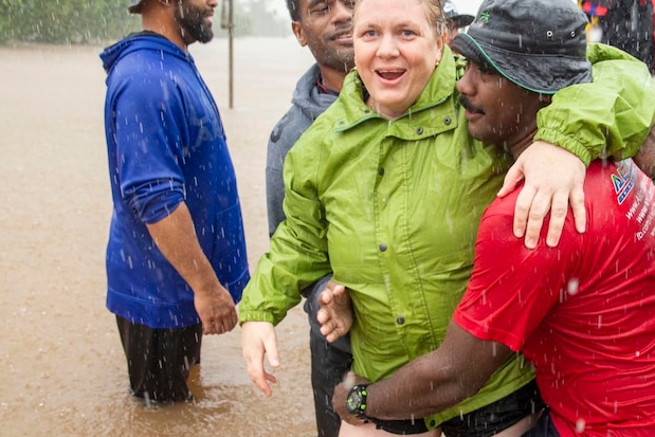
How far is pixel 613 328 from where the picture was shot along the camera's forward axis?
73.5 inches

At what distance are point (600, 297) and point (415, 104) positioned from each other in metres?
0.86

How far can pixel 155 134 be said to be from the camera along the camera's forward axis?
3278mm

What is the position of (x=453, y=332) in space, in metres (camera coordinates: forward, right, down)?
(1.92, 0.36, 0.32)

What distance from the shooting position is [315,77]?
3168mm

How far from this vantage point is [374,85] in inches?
89.4

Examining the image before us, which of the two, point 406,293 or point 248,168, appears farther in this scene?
point 248,168

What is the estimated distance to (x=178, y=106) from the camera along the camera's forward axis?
134 inches

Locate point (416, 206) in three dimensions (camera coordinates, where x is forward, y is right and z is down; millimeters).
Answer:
(2161, 283, -37)

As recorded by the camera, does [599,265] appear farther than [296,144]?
No

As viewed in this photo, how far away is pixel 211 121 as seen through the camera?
3.64 meters

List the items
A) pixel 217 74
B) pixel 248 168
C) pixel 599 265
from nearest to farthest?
pixel 599 265, pixel 248 168, pixel 217 74

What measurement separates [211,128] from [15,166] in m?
7.77

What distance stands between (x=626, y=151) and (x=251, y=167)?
30.3 feet

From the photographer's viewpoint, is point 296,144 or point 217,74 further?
point 217,74

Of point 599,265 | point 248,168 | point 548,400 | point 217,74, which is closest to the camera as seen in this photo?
point 599,265

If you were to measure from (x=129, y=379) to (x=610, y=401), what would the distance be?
3227mm

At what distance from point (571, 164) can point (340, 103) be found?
0.92 m

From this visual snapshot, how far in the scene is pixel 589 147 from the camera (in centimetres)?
179

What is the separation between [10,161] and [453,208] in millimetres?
9975

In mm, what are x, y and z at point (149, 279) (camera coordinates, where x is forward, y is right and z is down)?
(3683, -929, 321)

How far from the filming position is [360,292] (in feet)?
7.56

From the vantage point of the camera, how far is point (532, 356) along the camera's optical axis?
2103 mm
